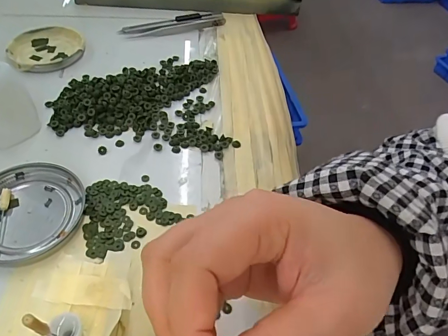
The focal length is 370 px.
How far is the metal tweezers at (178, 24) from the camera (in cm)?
44.6
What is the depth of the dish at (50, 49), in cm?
40.0
